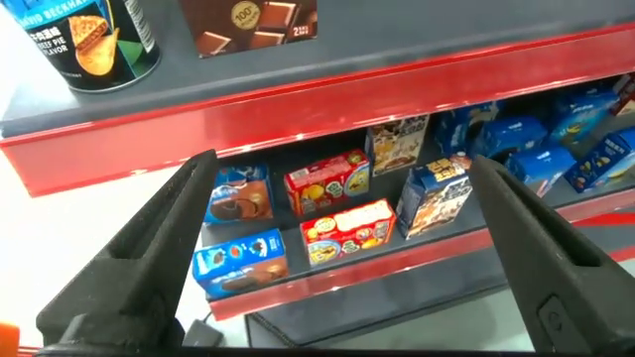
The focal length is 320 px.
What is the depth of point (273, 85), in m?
0.23
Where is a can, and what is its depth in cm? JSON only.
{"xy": [91, 35], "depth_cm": 19.4}
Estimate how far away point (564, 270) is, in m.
0.07
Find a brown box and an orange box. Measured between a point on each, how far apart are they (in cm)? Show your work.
Brown box: pixel (234, 25), depth ≈ 22.2 cm
Orange box: pixel (355, 229), depth ≈ 51.8 cm
Offset in the image plane ≈ 21.9 cm
Depth offset = 51.8 − 22.2 = 29.6 cm
Distance = √(offset in the image plane² + depth offset²) = √(21.9² + 29.6²) = 36.8 cm
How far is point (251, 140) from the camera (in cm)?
23.5
